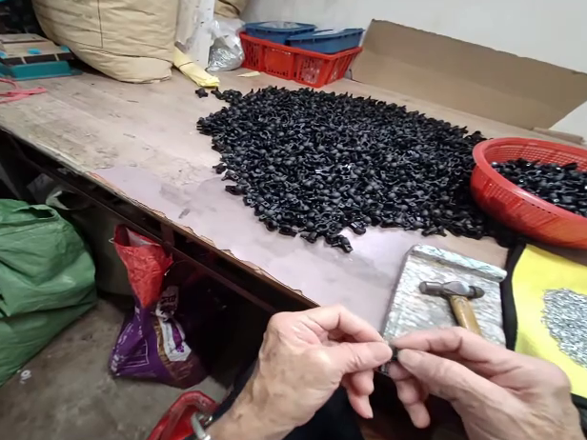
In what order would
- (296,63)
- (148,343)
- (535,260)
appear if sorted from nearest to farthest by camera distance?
1. (535,260)
2. (148,343)
3. (296,63)

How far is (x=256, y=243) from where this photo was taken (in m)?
0.38

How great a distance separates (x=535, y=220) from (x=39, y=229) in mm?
841

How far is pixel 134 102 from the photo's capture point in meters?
0.65

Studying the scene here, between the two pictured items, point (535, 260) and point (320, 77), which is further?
point (320, 77)

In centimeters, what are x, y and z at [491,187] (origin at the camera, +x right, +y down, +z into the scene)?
(27.9, -6.0, 47.8)

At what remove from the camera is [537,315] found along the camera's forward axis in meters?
0.38

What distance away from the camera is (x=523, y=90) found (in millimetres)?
896

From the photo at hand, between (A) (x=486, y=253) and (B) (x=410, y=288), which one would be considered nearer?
(B) (x=410, y=288)

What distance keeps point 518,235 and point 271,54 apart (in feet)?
2.87

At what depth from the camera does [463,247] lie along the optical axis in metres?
0.46

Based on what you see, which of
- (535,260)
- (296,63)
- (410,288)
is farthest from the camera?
(296,63)

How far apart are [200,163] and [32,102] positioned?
0.43 m

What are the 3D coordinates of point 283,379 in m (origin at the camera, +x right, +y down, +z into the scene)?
(-0.007, 0.126, 0.174)

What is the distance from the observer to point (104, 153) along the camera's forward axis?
47.4 cm

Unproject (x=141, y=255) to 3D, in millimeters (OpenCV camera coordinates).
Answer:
(-268, 82, 493)

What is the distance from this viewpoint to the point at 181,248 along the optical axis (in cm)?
45.9

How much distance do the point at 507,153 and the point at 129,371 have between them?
1.03 meters

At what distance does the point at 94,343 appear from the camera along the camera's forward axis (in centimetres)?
83.6

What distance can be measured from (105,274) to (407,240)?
822 millimetres

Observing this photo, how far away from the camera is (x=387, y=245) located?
43.3 centimetres

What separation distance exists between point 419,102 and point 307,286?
0.91m

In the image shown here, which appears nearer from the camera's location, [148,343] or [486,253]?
[486,253]
